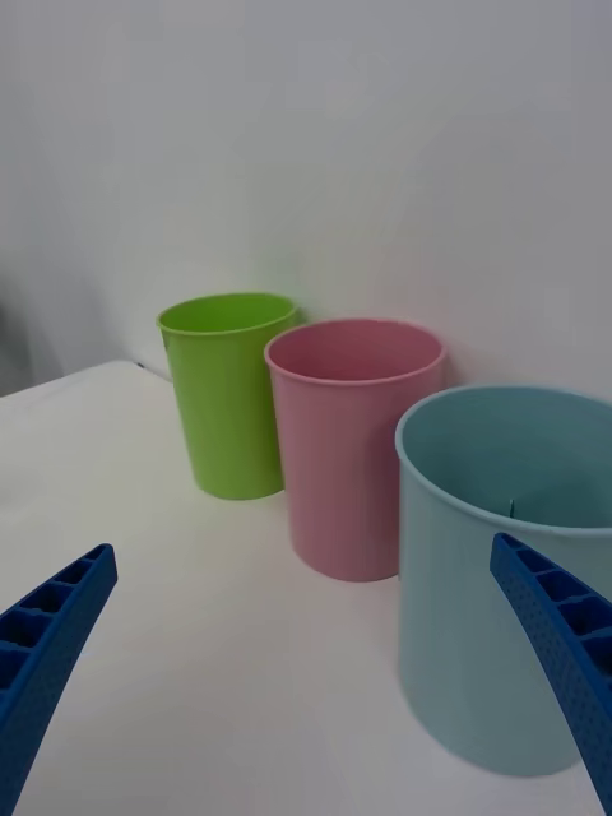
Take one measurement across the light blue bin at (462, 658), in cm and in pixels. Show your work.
True size ≈ 26.3 cm
Edges: (503, 386), (503, 772)
Apparent size = 772 - 386 = 386 px
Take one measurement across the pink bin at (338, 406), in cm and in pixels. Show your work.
True size ≈ 26.3 cm
Edges: (350, 319), (387, 575)
Apparent size = √((387 - 350)² + (575 - 319)²) = 259 px
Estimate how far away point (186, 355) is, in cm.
54.5
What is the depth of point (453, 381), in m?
0.50
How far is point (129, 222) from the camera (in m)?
0.85
